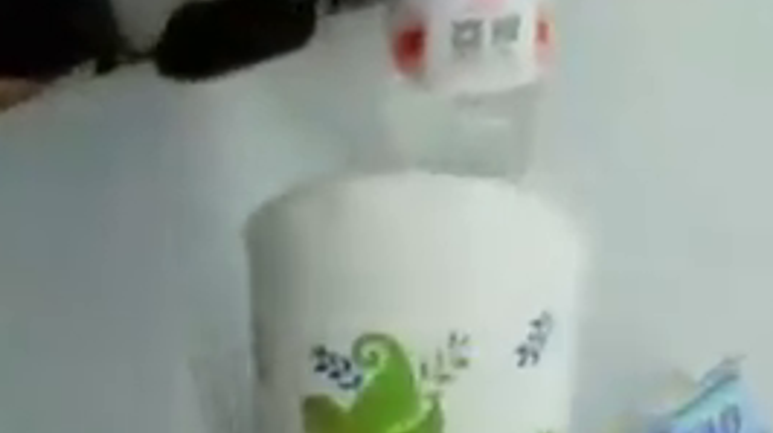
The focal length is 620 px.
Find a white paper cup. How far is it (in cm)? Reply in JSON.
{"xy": [411, 292], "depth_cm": 9.5}
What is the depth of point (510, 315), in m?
0.099
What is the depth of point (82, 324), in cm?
22.1
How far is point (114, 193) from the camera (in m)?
0.276
